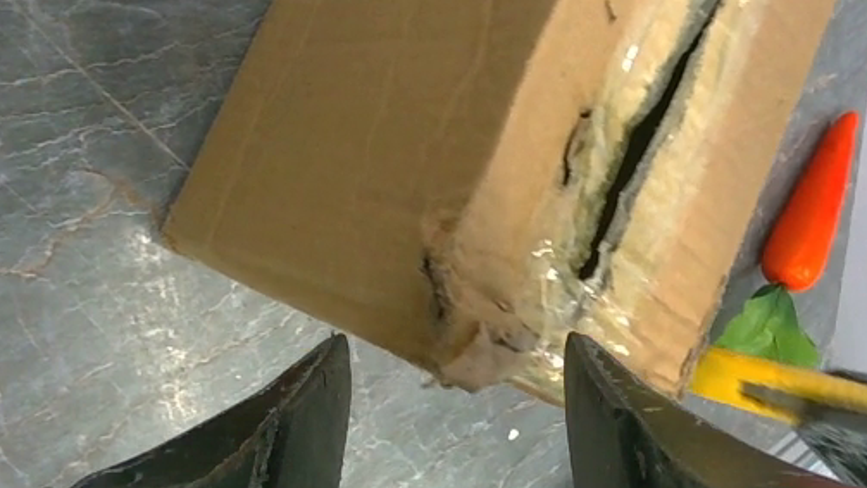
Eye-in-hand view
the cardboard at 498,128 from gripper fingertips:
0.05 metres
